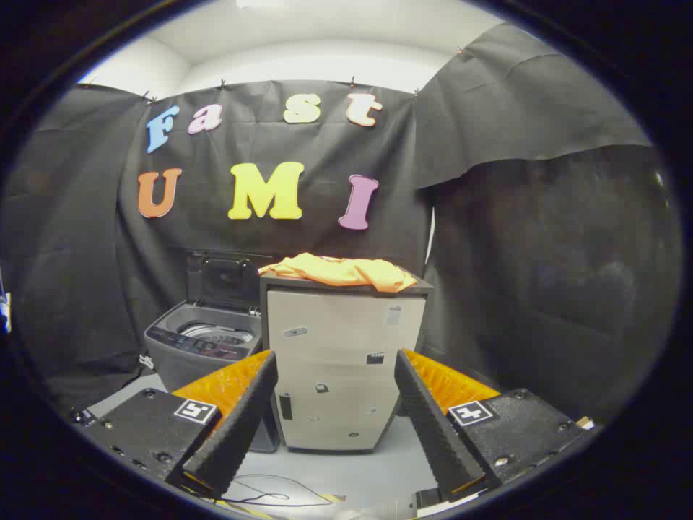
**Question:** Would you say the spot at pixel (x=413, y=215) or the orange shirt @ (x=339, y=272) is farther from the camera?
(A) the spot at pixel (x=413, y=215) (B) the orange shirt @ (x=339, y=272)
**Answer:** A

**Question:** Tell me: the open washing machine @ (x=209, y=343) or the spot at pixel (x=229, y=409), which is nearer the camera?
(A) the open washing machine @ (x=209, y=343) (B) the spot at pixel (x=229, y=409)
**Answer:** B

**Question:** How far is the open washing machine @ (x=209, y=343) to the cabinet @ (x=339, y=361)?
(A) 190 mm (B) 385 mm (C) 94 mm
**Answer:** B

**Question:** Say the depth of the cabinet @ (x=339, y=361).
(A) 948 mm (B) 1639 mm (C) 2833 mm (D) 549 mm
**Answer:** D

